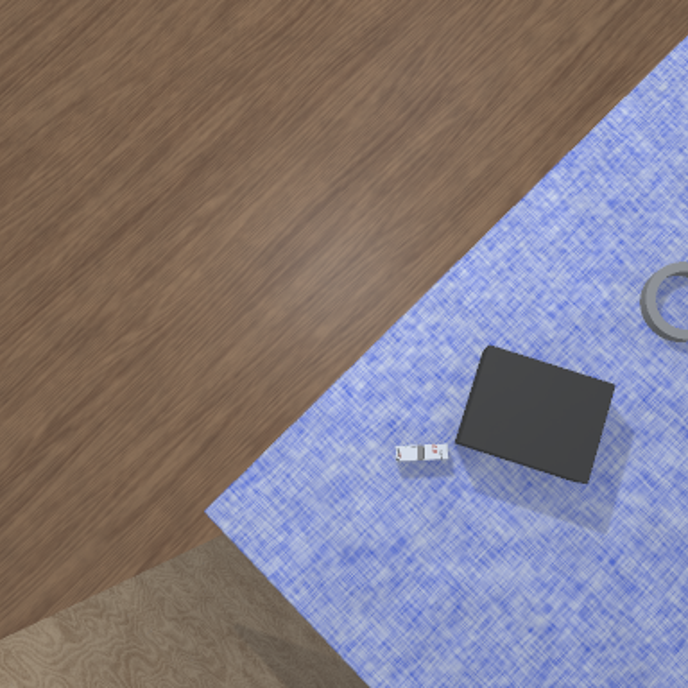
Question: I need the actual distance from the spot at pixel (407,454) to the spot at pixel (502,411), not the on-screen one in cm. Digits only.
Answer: 13.1

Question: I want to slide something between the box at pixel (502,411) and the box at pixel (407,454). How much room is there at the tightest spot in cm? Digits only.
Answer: 1.0

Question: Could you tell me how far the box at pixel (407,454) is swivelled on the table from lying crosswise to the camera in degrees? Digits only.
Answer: 2

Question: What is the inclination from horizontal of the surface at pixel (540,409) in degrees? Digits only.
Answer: 0

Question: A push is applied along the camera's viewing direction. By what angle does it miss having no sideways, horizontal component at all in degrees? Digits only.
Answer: 9

